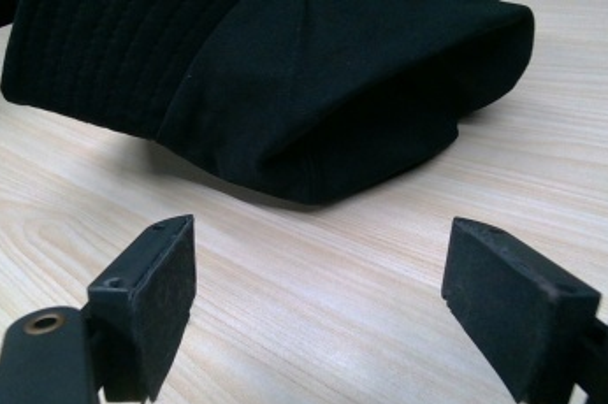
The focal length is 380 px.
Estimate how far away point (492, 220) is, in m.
0.179
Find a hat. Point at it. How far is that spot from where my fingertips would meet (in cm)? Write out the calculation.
Where the fingertips would meet: pixel (312, 232), depth ≈ 11.2 cm
Hat: pixel (278, 88), depth ≈ 17.5 cm
Forward = object depth − fingertip depth = 17.5 − 11.2 = 6.3 cm
Right of the fingertips ≈ -1.1 cm
Down from the fingertips ≈ -6.3 cm
Total distance = √(forward² + right² + down²) = √(6.3² + (-1.1)² + (-6.3)²) = 9.0 cm
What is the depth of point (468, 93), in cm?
22.0
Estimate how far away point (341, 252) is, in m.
0.176
